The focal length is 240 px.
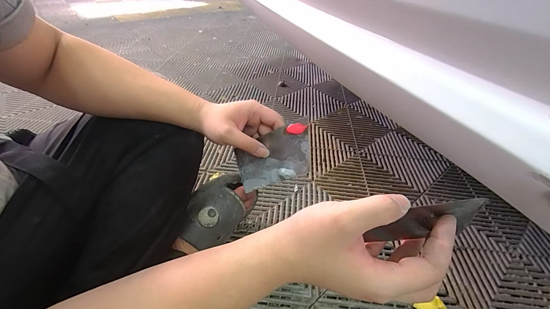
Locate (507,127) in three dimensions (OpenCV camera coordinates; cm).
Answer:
(15.2, -1.8, 15.9)

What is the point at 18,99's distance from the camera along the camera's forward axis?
2.690 ft

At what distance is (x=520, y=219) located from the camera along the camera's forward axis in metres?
0.57

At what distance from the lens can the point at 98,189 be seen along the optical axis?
0.34m

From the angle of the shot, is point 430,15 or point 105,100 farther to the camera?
point 105,100

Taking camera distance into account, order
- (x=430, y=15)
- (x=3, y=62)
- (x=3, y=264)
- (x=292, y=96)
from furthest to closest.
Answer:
(x=292, y=96) > (x=3, y=62) > (x=3, y=264) > (x=430, y=15)

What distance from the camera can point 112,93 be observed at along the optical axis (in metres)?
0.35

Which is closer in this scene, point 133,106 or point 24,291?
point 24,291

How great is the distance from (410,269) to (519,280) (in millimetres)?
488

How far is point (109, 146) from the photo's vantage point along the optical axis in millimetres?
354

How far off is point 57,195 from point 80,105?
0.13m

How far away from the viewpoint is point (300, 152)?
33.7 cm

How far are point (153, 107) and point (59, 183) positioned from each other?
15.3 centimetres

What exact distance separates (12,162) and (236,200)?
0.31 meters

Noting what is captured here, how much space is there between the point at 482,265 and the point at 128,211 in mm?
658

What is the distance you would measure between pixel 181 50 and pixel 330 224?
56.84 inches

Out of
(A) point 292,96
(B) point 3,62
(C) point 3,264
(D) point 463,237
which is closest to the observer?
(C) point 3,264

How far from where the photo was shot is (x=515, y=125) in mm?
156

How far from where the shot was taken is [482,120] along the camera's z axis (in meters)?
0.17

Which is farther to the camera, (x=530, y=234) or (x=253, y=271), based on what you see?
(x=530, y=234)

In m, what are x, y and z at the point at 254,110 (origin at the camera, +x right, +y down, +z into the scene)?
(-0.030, -0.064, 0.352)

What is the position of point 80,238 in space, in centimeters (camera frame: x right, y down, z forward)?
(-25.2, 10.9, 31.4)

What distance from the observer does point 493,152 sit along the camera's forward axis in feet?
0.56
